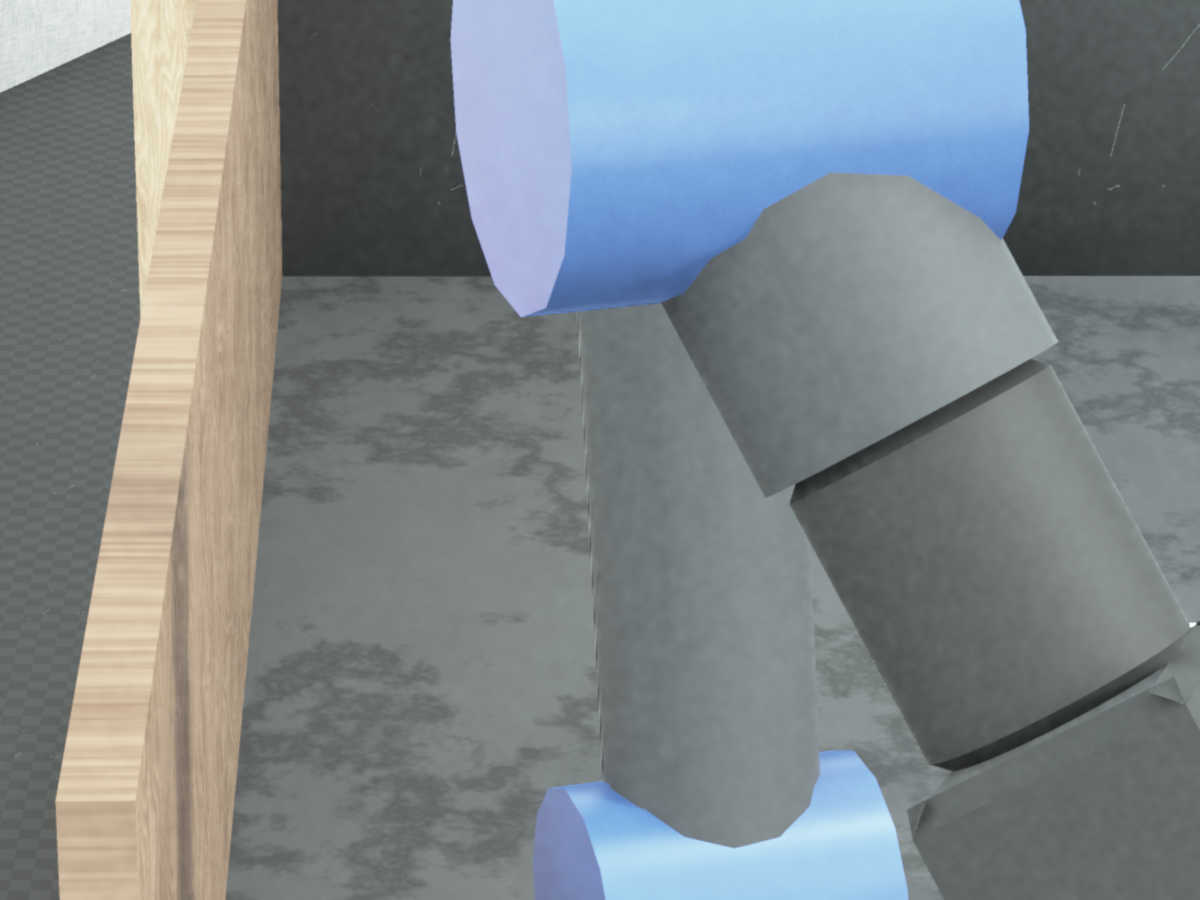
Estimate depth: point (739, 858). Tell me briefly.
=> I'd say 43.6 in.
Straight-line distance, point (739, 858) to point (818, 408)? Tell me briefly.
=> It's about 15.9 in.
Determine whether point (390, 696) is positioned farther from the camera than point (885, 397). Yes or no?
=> Yes
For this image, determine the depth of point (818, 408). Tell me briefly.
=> It's about 28.3 in away.
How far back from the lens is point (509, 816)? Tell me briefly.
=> 60.2 in or so.
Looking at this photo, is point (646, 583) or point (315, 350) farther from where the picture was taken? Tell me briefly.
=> Point (315, 350), I'd say.
